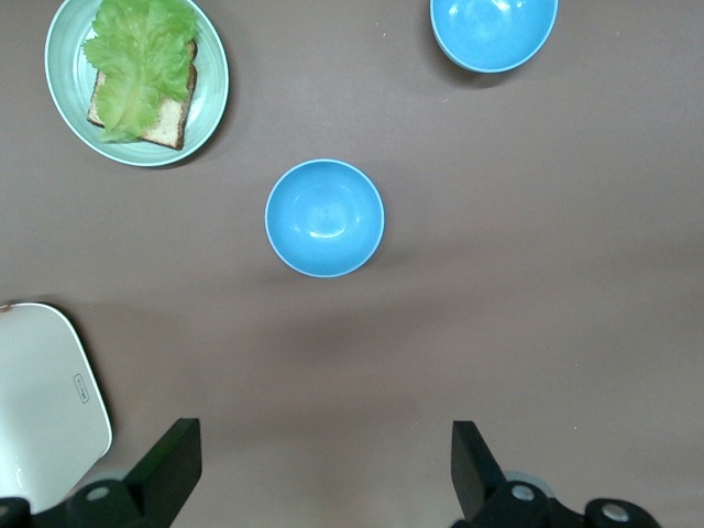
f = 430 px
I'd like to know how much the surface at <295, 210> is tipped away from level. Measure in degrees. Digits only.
29
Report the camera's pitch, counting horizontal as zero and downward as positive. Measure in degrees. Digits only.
78
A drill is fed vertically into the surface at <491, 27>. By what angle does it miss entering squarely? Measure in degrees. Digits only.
10
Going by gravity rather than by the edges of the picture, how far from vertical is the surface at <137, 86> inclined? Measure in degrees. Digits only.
84
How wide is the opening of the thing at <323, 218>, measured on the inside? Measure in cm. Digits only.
12.3
